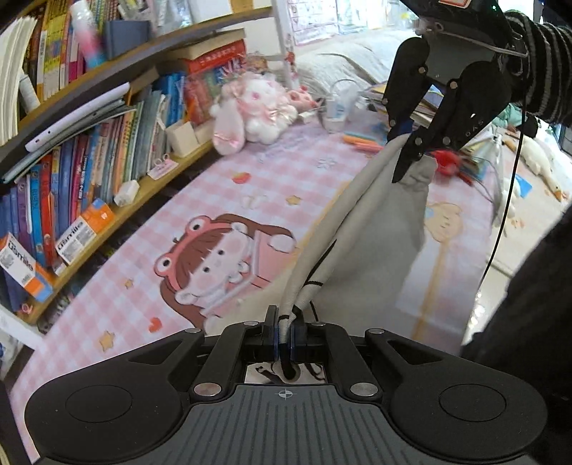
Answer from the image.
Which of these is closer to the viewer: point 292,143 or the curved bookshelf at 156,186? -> The curved bookshelf at 156,186 is closest.
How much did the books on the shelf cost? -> Can't tell from the photo
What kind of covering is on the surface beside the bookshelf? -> A pink checked cover with cartoon pictures
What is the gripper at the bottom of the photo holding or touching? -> It is gripping a piece of pale, cream-grey fabric.
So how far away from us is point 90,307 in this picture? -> Approximately 385 mm.
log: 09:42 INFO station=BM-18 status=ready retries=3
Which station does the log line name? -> BM-18
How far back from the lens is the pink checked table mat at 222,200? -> Estimated at 503 mm.
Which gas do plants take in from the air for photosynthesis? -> Plants take in carbon dioxide for photosynthesis.
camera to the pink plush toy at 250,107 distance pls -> I'd say 543 mm.
